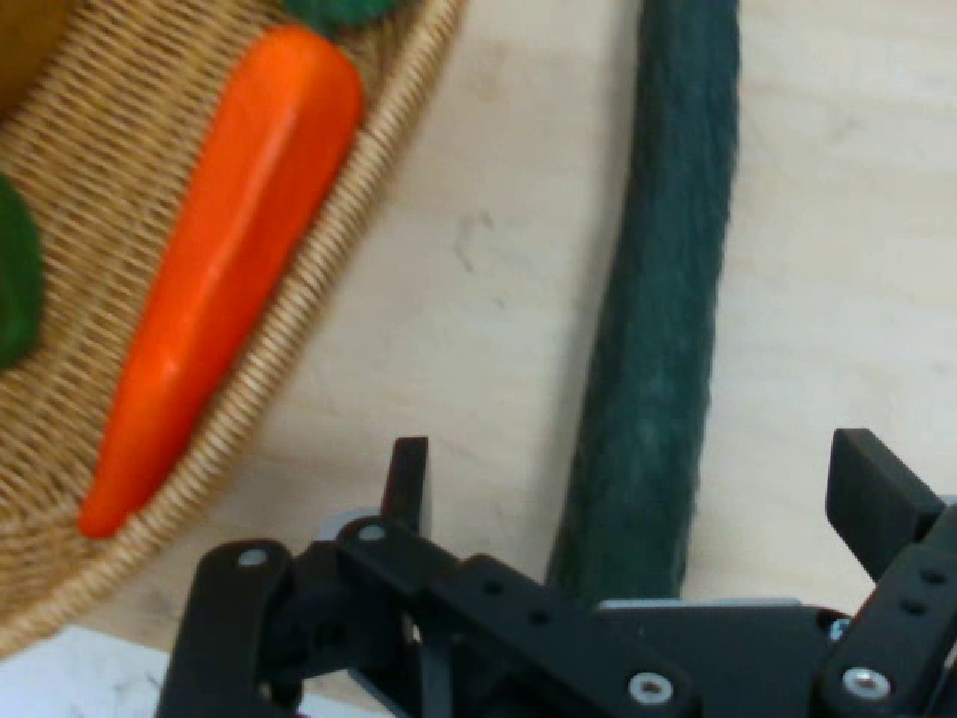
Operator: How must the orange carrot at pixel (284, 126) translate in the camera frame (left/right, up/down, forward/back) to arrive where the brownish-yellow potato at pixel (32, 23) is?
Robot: left 0.096 metres, up 0.045 metres and forward 0.036 metres
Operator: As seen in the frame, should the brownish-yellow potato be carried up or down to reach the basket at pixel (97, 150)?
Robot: down
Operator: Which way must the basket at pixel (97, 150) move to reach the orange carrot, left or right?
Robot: right
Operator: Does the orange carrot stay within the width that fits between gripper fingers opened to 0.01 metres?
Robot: nope
